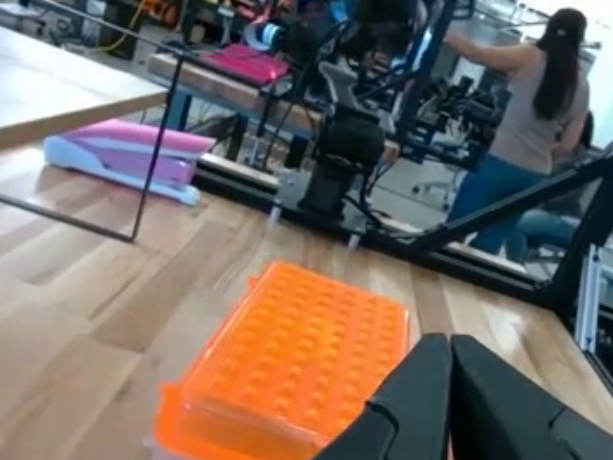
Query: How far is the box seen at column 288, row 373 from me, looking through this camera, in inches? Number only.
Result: 12.6
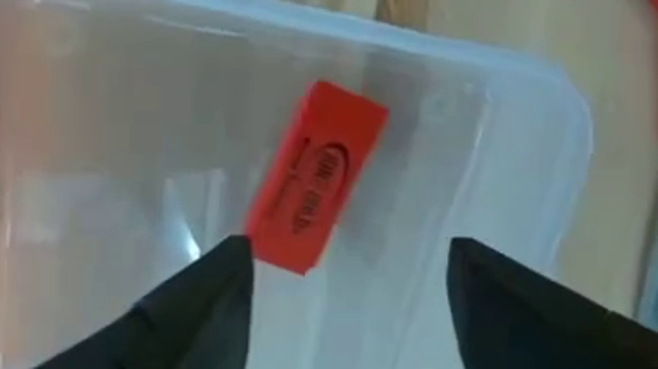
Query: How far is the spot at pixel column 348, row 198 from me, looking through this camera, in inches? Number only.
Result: 6.3
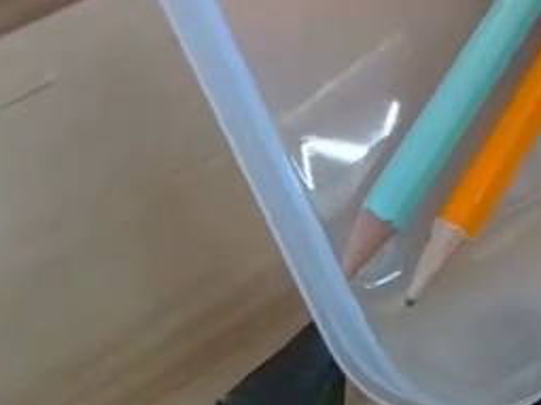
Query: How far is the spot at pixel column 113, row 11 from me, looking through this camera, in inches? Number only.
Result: 4.4
